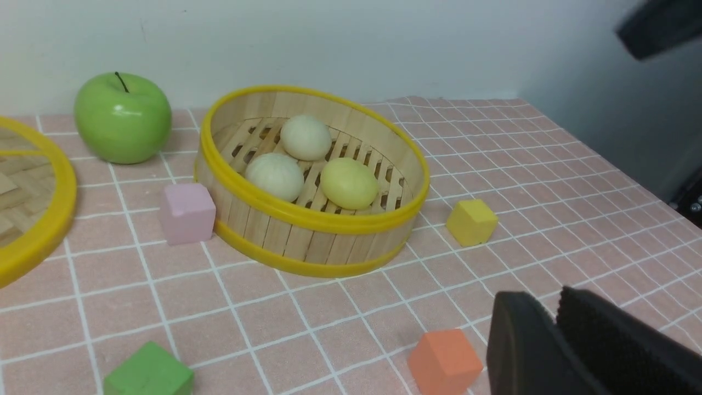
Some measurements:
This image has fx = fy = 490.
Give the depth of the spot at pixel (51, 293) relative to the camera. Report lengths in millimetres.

~338 millimetres

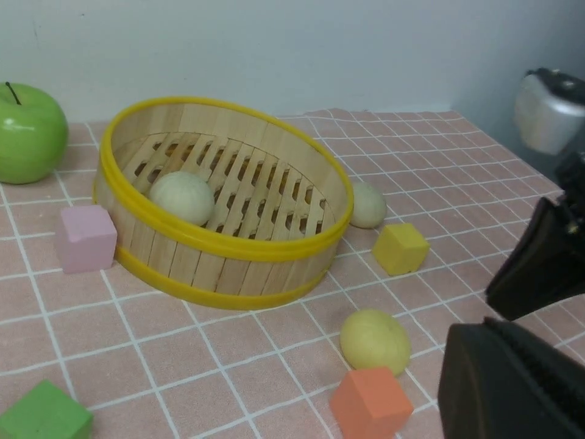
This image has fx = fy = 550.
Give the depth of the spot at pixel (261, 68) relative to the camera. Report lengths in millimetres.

~652 millimetres

